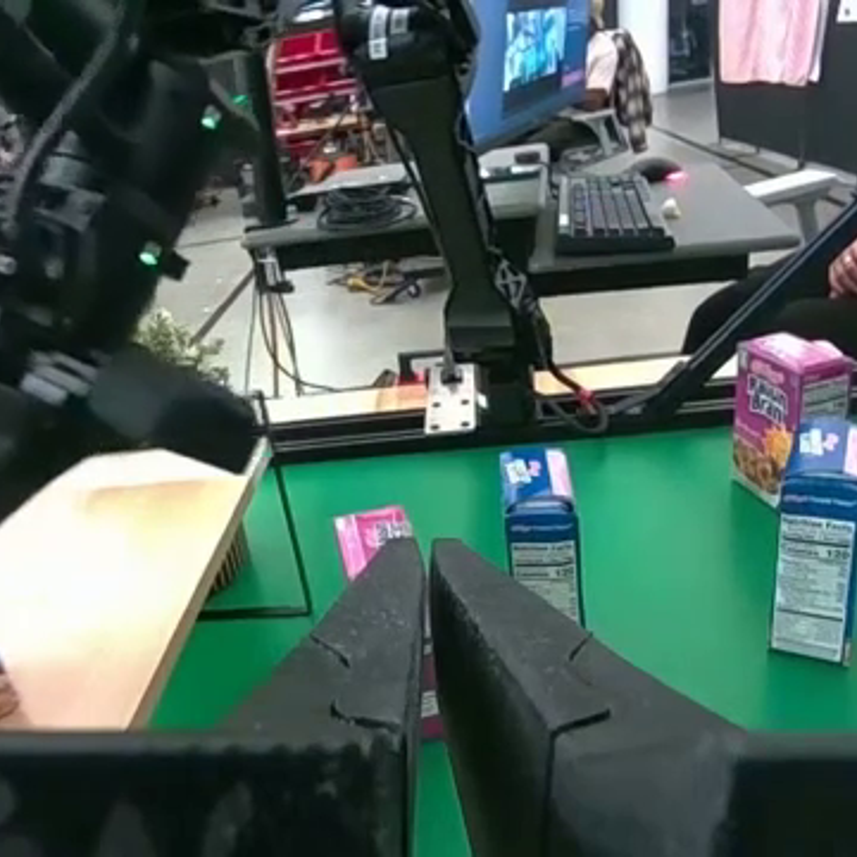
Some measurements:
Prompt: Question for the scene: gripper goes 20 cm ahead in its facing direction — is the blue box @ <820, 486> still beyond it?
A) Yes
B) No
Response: A

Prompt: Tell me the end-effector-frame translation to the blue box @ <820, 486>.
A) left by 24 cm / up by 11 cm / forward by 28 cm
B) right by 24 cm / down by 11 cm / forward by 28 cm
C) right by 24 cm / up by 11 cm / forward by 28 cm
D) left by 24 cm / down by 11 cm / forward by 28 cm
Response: B

